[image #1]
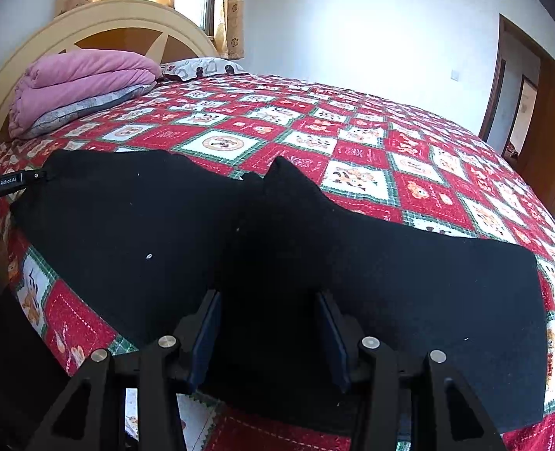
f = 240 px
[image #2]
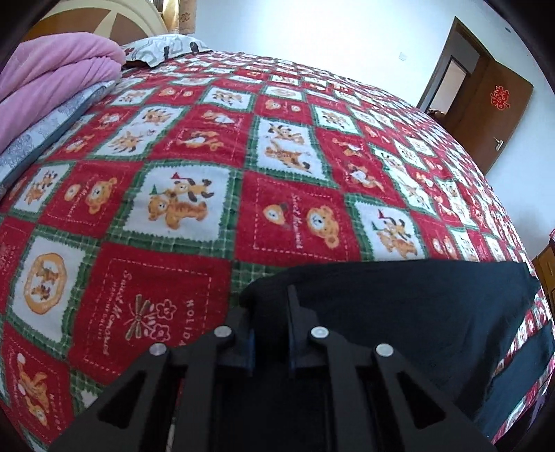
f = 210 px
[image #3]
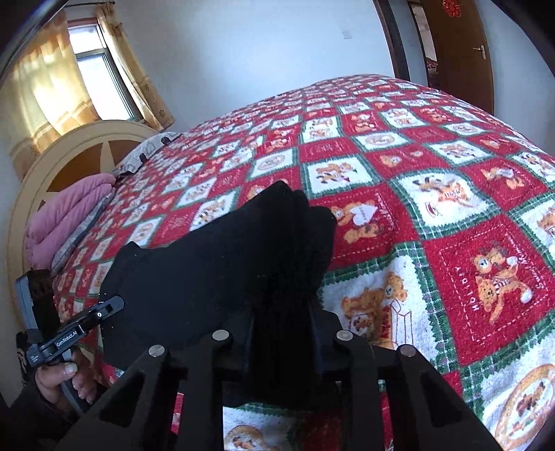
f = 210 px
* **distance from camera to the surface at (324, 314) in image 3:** 3.5 inches
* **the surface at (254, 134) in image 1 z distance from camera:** 13.1 inches
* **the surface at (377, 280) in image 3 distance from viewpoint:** 5.4 inches
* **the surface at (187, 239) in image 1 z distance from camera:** 5.8 inches
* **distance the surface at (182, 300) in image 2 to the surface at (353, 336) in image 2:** 4.1 inches
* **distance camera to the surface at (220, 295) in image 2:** 4.6 inches
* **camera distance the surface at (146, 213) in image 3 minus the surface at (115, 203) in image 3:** -10.3 inches
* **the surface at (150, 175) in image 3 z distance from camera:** 27.5 inches
